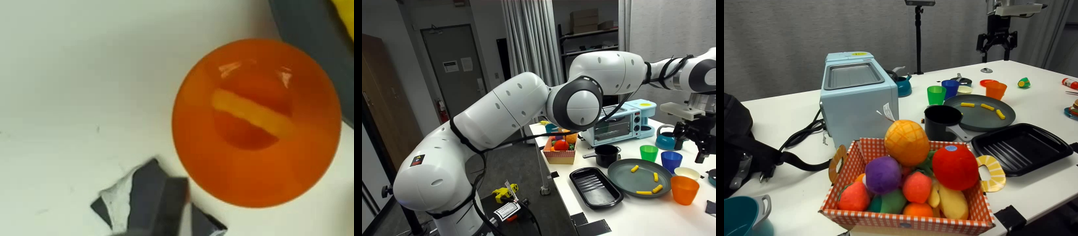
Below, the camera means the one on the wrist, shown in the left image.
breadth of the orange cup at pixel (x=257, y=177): 7.7 centimetres
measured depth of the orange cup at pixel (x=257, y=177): 25.5 centimetres
